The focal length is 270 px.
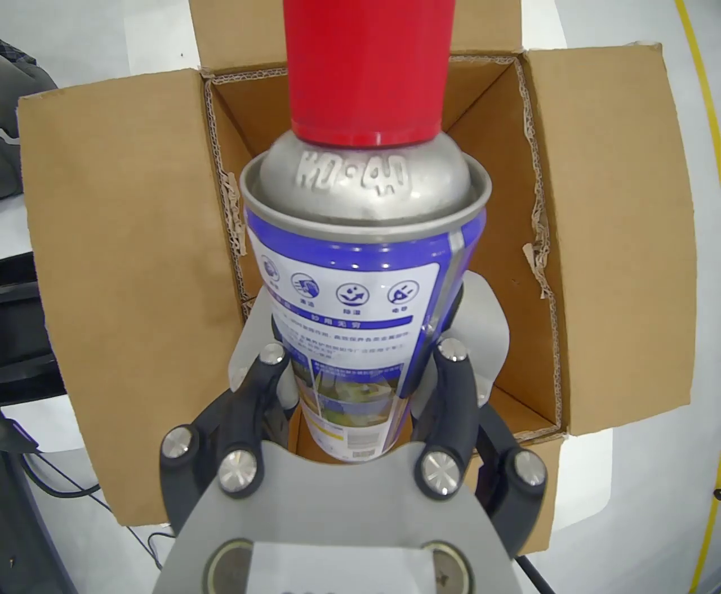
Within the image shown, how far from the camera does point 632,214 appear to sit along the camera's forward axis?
19.3cm

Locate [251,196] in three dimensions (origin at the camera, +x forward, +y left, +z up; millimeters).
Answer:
(63, 25, 22)

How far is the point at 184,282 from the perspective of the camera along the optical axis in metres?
0.168

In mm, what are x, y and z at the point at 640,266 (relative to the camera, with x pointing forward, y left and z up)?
(197, -225, 18)

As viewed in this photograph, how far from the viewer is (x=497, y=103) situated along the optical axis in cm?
21.6

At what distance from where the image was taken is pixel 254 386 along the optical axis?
0.081 meters

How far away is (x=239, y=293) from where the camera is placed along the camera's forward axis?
0.180m

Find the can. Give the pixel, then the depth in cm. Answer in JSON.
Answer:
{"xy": [361, 264], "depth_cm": 5.8}

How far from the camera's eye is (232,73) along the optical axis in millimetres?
166

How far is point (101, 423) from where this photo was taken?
6.44 inches

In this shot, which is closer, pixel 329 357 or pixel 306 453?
pixel 329 357

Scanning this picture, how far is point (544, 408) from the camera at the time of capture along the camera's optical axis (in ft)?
0.759

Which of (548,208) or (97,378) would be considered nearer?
(97,378)

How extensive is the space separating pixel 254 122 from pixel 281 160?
20.1 cm

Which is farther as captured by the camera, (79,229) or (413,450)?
(79,229)

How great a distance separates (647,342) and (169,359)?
1.189 ft

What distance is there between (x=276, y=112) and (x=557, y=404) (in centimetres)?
33.7

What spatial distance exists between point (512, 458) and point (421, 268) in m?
0.055
